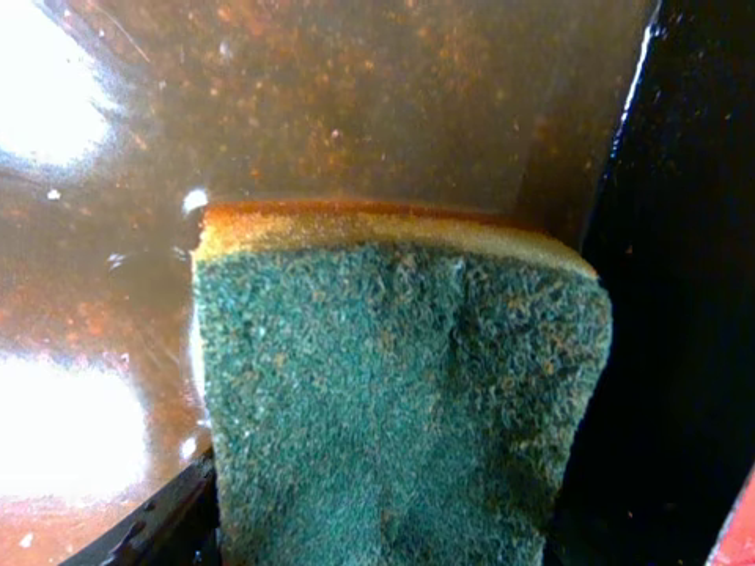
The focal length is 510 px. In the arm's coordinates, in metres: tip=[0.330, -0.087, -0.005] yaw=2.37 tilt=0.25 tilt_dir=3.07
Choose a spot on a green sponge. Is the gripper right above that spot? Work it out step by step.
Green sponge: pixel (397, 378)
Going straight down, the gripper lands at: (378, 465)
Gap right in the image ≈ -0.001 m
Gap up in the image ≈ 0.028 m
Image right, in the arm's axes = (cos(yaw), sin(yaw)) = (cos(2.37), sin(2.37)) = (-0.717, 0.697)
Image up, in the arm's axes = (-sin(yaw), cos(yaw)) = (-0.697, -0.717)
Move = gap right × image right + gap up × image up = -0.001 × (-0.717, 0.697) + 0.028 × (-0.697, -0.717) = (-0.019, -0.021) m
New position = tip + move = (0.330, -0.087) + (-0.019, -0.021) = (0.311, -0.108) m
Distance to move = √((-0.019)² + (-0.021)²) = 0.028 m
Lined up (within 0.02 m)? 0.028 ≥ 0.02, so no
